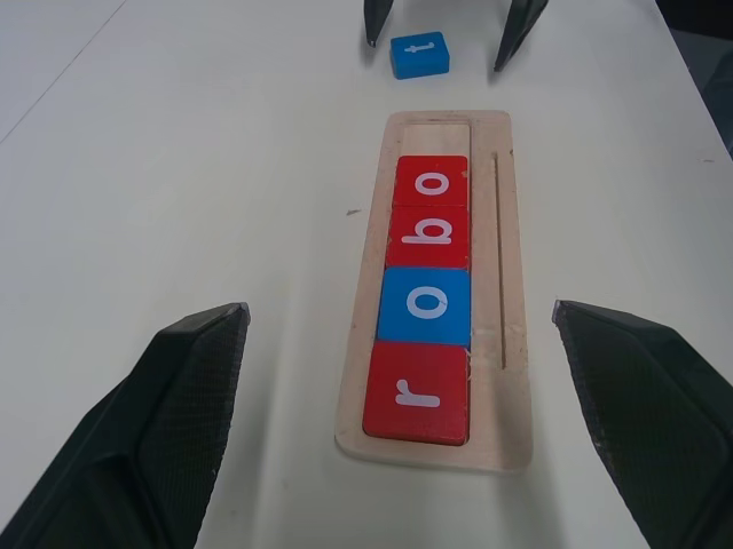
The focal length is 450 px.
**Question:** How far is pixel [471, 458] from where the picture was taken?
A: 13.3 centimetres B: 6.4 centimetres
**Answer:** A

**Question:** Say which is more distant from the camera: pixel [393, 253] or pixel [242, 189].
A: pixel [242, 189] B: pixel [393, 253]
**Answer:** A

**Question:** Tell me if pixel [473, 339] is nearer to the camera than 33 centimetres.
A: No B: Yes
**Answer:** B

**Question:** From where this photo was taken, how far away is pixel [111, 32]?
A: 18.8 centimetres B: 10.0 centimetres C: 35.5 centimetres D: 5.3 centimetres
**Answer:** C

**Question:** What's the extra depth of pixel [679, 150] beyond pixel [700, 311]?
A: 6.8 centimetres B: 9.7 centimetres C: 13.8 centimetres D: 4.8 centimetres
**Answer:** D

**Question:** Distance, pixel [679, 150] to pixel [242, 189]?
A: 20.6 centimetres B: 43.6 centimetres
**Answer:** A

